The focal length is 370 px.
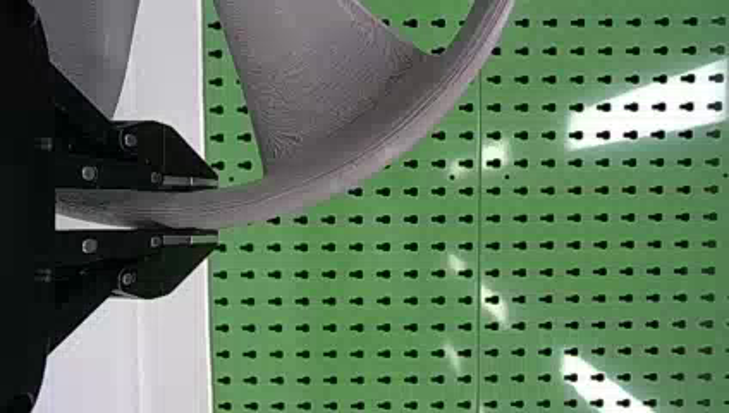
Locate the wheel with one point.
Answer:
(318, 176)

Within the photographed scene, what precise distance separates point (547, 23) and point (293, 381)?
0.804 meters

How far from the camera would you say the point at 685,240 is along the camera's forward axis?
68.3 centimetres

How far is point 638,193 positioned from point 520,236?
9.22 inches

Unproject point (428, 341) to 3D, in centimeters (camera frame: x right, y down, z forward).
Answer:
(11.6, 24.4, 68.8)

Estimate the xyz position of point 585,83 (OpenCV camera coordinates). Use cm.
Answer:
(39.7, -22.9, 66.7)

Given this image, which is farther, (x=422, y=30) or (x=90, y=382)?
(x=422, y=30)

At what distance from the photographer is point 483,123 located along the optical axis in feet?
2.195

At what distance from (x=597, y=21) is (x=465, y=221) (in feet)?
1.411

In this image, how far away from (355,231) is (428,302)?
189 mm

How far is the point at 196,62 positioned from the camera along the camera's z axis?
0.643 m

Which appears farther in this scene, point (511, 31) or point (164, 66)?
point (511, 31)

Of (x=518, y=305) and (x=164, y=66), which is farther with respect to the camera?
(x=518, y=305)

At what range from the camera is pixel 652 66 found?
66.4 centimetres

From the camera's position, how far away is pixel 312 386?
0.691m

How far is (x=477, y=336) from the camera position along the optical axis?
68.9 cm

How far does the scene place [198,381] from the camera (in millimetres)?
650

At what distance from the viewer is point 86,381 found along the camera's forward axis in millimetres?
415
